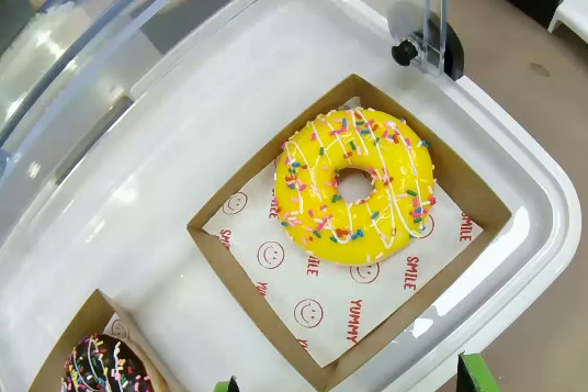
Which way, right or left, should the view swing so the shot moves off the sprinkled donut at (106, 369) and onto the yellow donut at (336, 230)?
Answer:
Right.
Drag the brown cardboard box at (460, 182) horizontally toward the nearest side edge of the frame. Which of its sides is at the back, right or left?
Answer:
Left.
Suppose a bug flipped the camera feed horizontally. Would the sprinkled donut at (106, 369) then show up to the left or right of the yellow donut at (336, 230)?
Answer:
Right.
